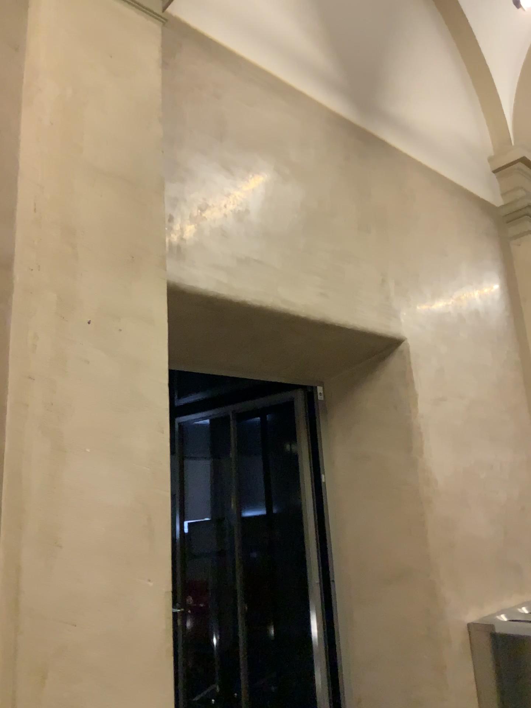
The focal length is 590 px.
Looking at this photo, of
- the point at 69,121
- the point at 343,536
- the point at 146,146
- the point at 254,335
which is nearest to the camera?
the point at 69,121

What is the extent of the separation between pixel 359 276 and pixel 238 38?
1.55m

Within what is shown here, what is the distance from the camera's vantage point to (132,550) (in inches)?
79.0

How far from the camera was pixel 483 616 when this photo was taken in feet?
11.4

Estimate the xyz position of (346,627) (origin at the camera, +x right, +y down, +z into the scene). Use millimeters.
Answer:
(501, 1732, 3609)

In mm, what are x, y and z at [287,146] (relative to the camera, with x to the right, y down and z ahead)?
(138, -1181, 3463)

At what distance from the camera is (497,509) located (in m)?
4.03

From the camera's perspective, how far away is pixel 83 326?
2.08 meters

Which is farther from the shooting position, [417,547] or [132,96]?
[417,547]

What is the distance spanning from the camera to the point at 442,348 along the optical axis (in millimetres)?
4105

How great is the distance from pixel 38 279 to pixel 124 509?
2.80 feet

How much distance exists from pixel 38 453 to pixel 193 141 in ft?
5.76

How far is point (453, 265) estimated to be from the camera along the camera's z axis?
452 centimetres

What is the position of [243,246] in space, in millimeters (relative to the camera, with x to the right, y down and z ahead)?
(-107, -514, 3006)

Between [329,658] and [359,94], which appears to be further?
[359,94]

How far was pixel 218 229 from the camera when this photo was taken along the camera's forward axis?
2902 mm

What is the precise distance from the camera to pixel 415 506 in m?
3.56

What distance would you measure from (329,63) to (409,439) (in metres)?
2.57

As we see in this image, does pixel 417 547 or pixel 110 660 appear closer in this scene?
pixel 110 660

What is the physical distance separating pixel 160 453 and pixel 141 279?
684mm

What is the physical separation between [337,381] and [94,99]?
2327 millimetres

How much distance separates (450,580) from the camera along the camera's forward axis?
3.51m

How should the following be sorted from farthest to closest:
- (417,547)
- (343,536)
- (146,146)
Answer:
(343,536) > (417,547) > (146,146)
